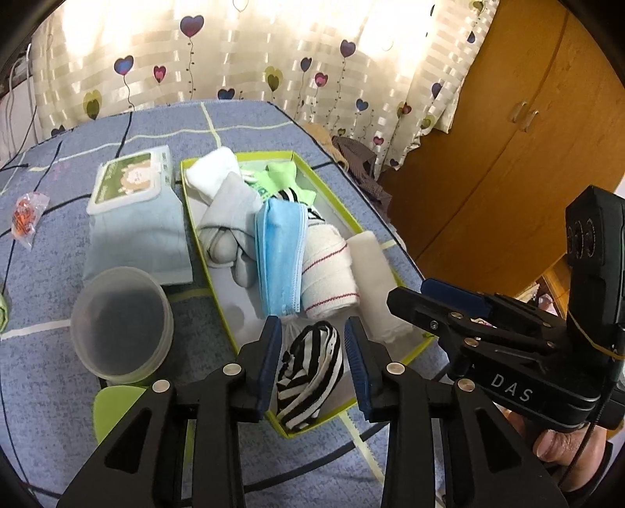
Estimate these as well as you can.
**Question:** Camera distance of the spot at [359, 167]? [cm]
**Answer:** 77.9 centimeters

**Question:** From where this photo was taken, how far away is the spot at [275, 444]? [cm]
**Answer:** 13.0 centimeters

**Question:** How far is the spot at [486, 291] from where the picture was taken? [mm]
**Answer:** 750 millimeters

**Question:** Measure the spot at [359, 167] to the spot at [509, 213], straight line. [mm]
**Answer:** 569 millimeters

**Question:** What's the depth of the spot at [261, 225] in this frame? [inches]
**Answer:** 6.0 inches

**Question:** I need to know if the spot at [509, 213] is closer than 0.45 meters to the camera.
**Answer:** no

